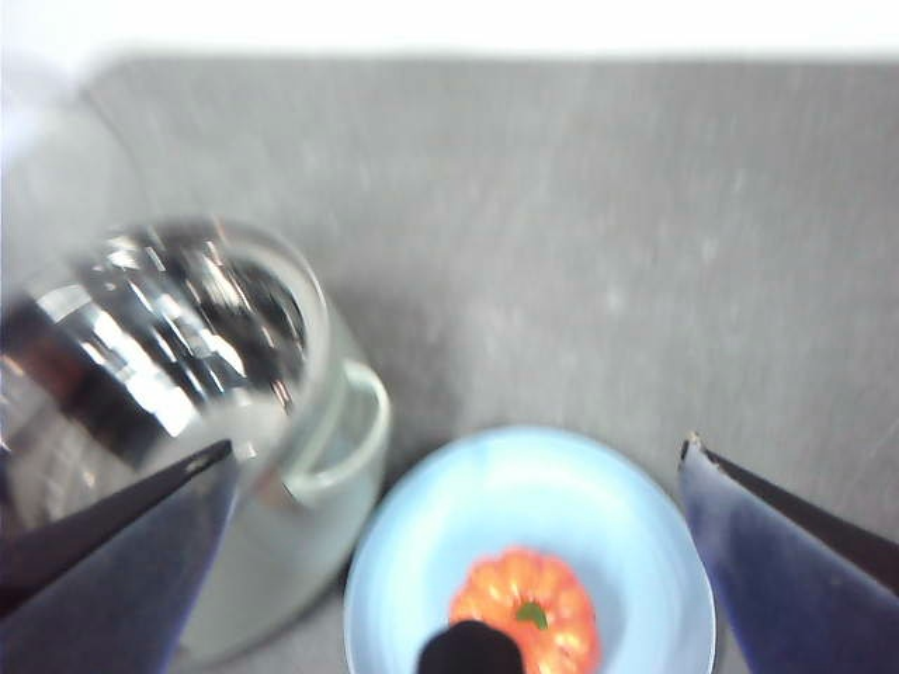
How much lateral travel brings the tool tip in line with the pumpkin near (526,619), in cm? 3.2 right
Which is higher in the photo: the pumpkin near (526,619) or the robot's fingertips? the robot's fingertips
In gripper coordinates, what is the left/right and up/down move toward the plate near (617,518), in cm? 9.4 right, 16.7 down
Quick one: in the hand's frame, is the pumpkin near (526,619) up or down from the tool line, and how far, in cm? 16.4 down
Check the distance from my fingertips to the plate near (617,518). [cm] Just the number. 27.5
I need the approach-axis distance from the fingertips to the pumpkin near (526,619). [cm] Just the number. 11.9
